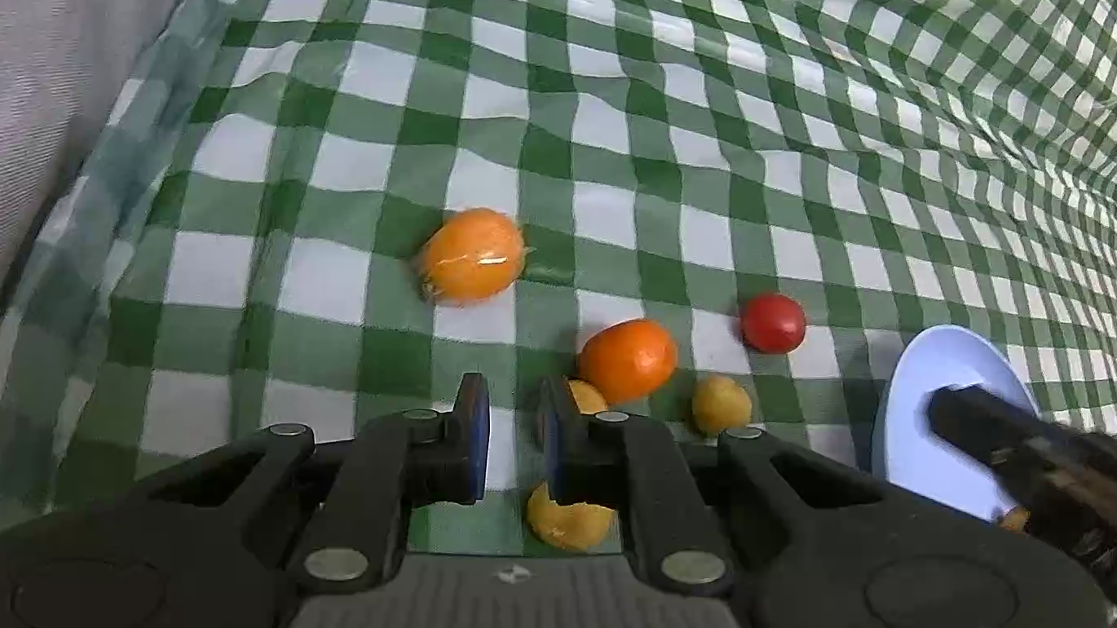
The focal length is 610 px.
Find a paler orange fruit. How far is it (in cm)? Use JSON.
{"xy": [474, 258], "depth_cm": 23.0}
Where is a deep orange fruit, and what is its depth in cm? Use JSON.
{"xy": [627, 360], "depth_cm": 22.3}
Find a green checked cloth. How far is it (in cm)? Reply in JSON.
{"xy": [813, 0], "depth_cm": 47.3}
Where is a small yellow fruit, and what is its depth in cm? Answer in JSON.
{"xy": [722, 404], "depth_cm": 23.9}
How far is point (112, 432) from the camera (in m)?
0.169
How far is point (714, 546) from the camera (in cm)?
6.2
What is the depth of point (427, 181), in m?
0.269
